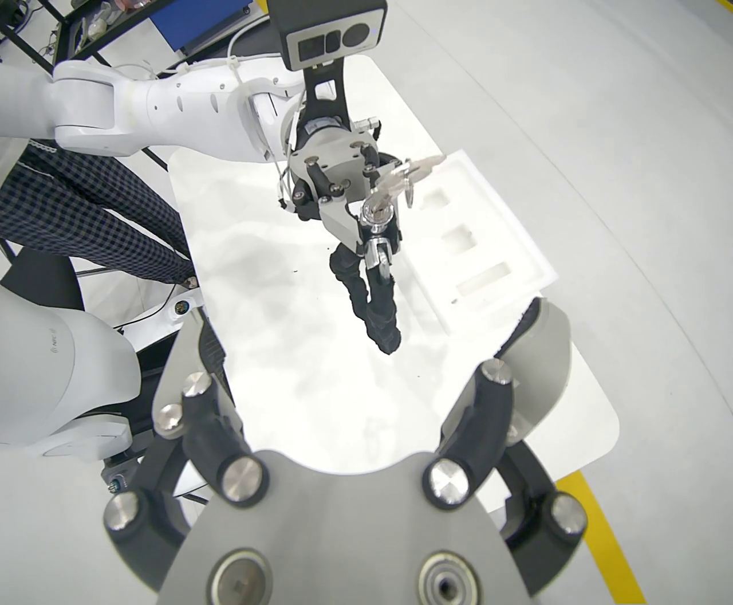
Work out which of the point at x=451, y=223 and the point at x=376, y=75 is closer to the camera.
Should be the point at x=451, y=223.
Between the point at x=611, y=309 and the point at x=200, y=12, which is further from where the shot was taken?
Farther: the point at x=200, y=12
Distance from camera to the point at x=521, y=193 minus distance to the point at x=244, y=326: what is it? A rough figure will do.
Depth difference is 60 centimetres.
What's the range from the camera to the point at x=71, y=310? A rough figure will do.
Looks like 45 centimetres.
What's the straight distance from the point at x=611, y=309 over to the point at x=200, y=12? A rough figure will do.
256 centimetres
